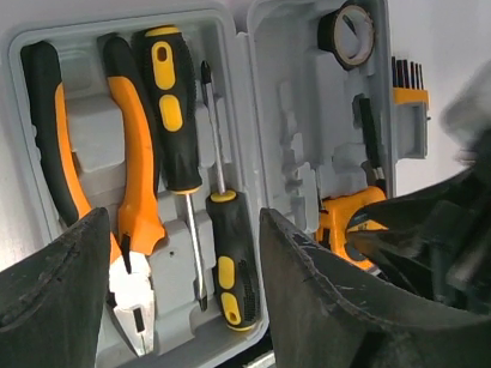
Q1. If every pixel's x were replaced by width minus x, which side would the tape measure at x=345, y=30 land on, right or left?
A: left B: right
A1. A: left

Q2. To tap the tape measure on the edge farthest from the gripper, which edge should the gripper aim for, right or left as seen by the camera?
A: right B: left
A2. A: right

